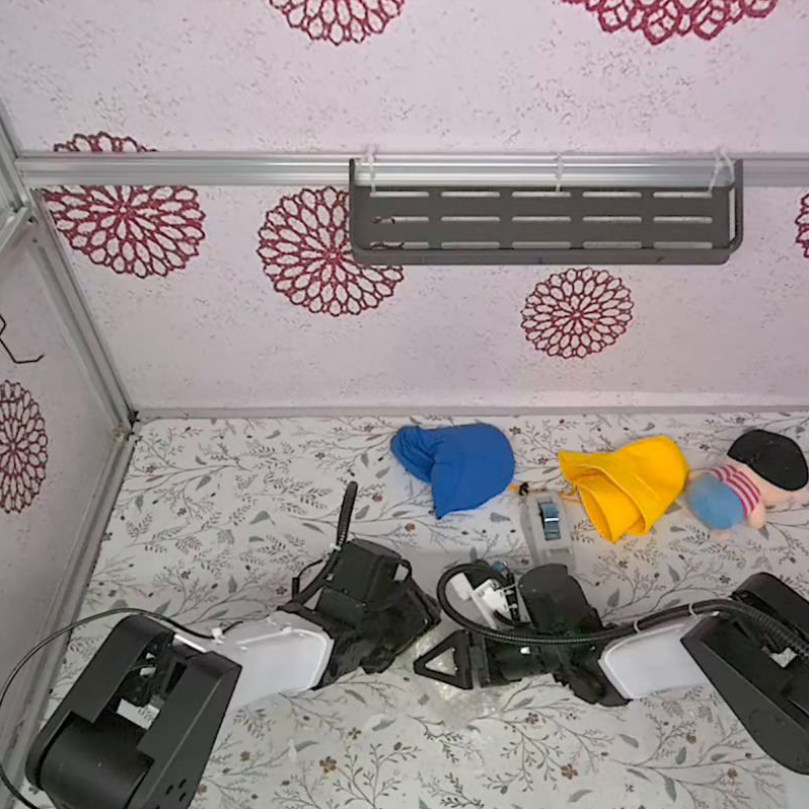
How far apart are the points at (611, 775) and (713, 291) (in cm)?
70.0
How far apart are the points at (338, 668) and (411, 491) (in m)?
0.458
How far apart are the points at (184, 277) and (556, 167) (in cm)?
54.2
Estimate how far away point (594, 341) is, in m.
1.191
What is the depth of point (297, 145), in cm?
93.8
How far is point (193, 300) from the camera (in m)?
1.113
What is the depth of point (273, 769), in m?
0.875
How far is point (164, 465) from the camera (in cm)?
117.0
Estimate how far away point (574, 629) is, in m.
0.802
